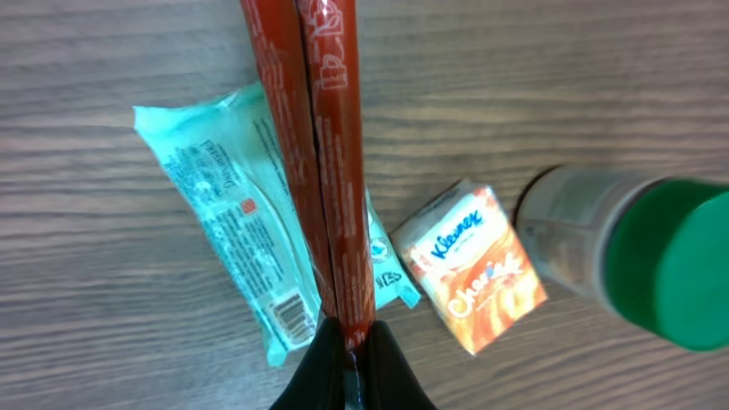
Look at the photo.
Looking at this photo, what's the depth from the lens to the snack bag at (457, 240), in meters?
roughly 0.171m

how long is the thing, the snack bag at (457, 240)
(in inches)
roughly 3.0in

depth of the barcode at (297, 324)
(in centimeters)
roughly 16.2cm

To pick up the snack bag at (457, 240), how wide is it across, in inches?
roughly 2.0in

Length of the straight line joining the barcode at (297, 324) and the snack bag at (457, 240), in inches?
roughly 3.2in

